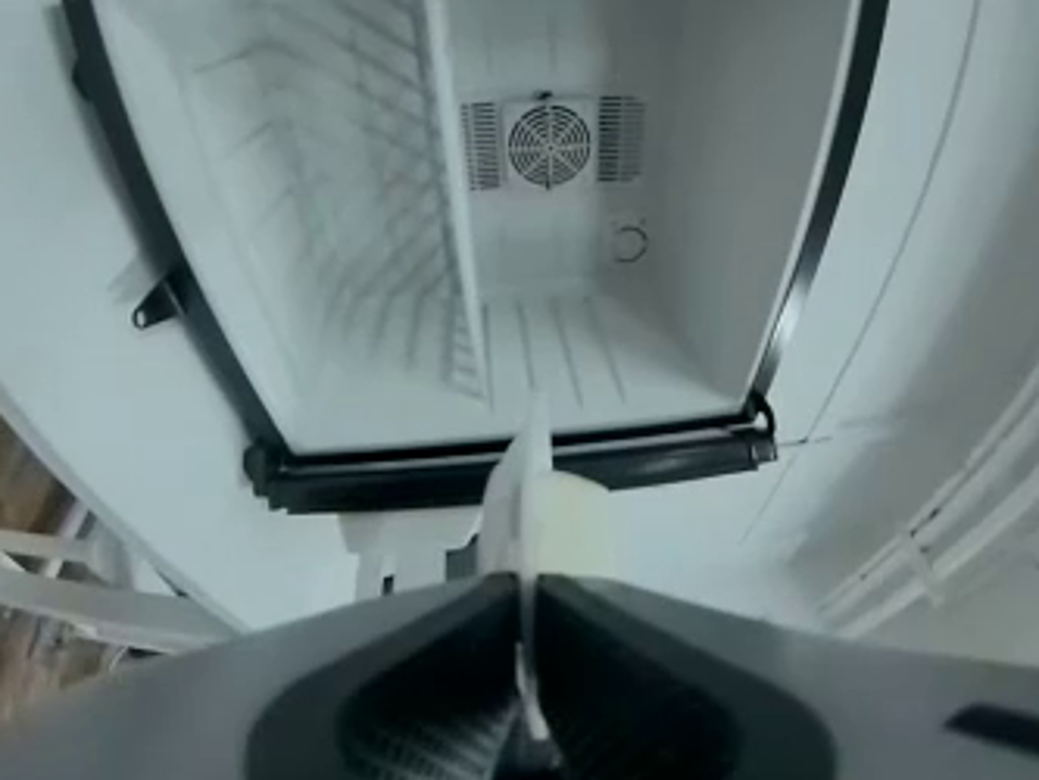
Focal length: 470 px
> 7 inches wide hole, the round fan grille pass or not
Write 1 for yes and 0 for no.
1
> Find the depth of the round fan grille.
About 17.2 inches.
